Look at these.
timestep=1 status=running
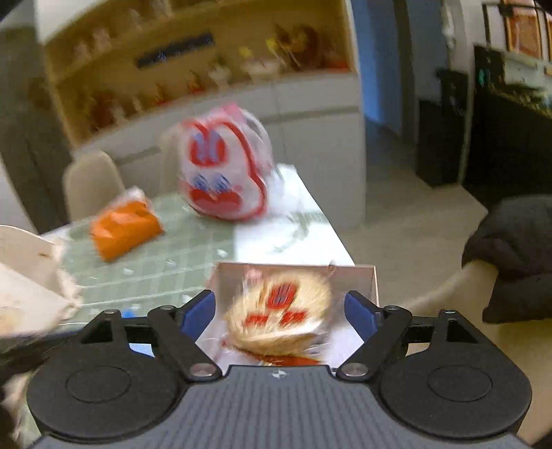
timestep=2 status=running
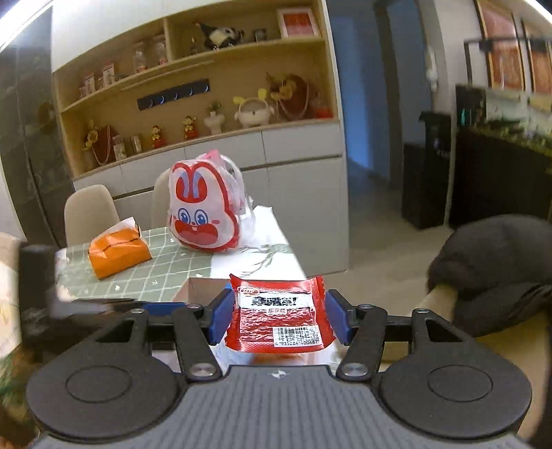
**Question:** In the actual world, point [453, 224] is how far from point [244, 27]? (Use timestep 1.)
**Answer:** Roughly 72.0 inches in a straight line.

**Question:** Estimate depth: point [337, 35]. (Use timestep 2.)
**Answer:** It's 88.6 inches away.

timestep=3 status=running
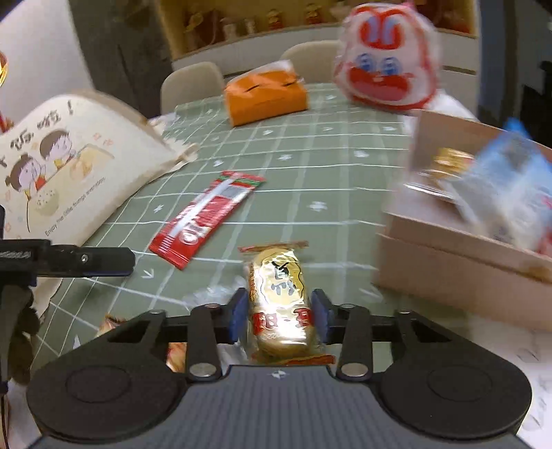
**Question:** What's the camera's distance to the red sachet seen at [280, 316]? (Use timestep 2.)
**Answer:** Its depth is about 5.1 inches.

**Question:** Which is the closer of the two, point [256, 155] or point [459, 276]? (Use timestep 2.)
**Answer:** Closer: point [459, 276]

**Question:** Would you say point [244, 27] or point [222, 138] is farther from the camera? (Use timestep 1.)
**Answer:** That would be point [244, 27].

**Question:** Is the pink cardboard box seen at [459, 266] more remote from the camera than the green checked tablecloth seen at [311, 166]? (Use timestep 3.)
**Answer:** no

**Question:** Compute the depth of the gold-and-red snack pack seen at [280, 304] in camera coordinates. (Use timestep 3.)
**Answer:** 5.0 inches from the camera.

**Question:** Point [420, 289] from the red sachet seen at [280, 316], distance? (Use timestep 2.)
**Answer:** Around 61.8 inches.

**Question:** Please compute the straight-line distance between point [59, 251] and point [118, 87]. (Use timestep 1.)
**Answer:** Roughly 46.8 inches in a straight line.

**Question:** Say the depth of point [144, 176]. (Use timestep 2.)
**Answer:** Depth: 51.3 inches.

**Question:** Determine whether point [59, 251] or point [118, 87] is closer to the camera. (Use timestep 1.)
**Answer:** Looks like point [59, 251].

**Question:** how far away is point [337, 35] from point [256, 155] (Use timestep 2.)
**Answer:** About 87.5 inches.

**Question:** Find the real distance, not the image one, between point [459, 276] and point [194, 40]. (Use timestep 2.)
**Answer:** That's roughly 65.2 inches.

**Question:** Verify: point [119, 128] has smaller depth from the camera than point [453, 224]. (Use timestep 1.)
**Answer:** yes

